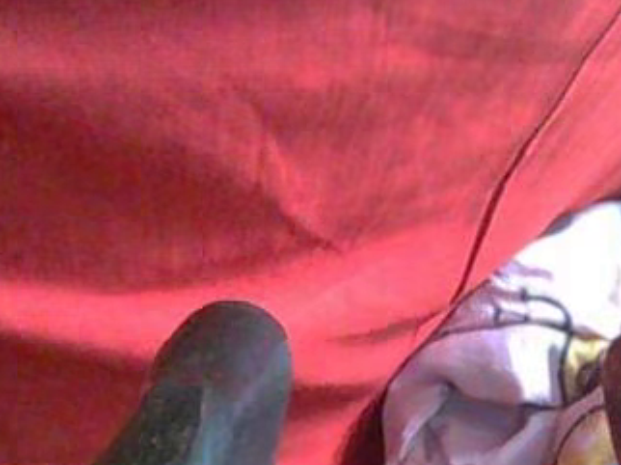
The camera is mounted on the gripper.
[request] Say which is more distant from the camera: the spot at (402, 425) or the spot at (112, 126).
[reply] The spot at (402, 425)
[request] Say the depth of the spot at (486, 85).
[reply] Roughly 8 in
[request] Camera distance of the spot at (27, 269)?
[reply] Roughly 6 in
